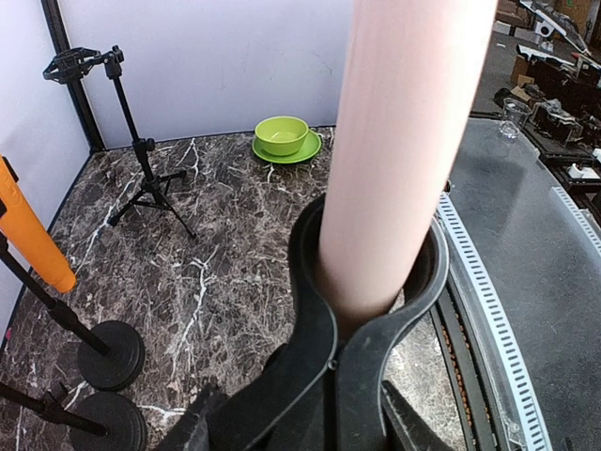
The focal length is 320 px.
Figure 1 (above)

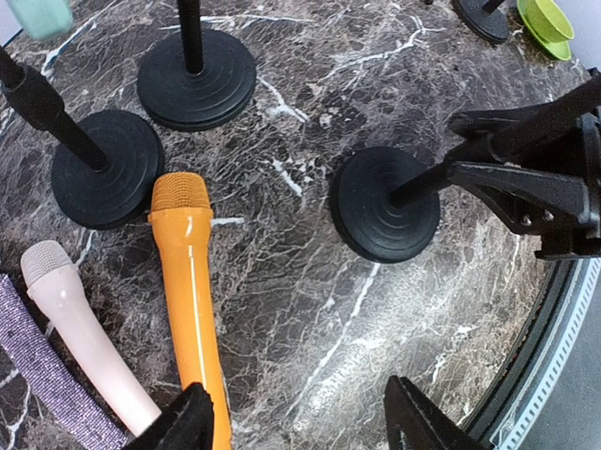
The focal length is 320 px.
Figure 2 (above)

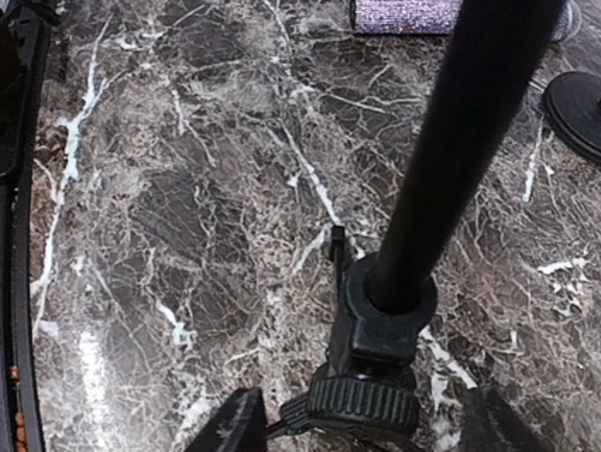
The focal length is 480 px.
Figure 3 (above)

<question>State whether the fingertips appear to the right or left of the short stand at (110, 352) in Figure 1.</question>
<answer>Right.</answer>
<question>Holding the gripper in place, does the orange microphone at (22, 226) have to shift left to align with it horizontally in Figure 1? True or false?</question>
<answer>False.</answer>
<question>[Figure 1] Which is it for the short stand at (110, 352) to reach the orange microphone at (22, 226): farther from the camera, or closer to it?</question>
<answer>Closer.</answer>
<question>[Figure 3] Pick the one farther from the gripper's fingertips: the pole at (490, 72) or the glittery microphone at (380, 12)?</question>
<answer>The glittery microphone.</answer>
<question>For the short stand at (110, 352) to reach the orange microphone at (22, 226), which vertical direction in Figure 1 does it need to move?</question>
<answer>Up.</answer>
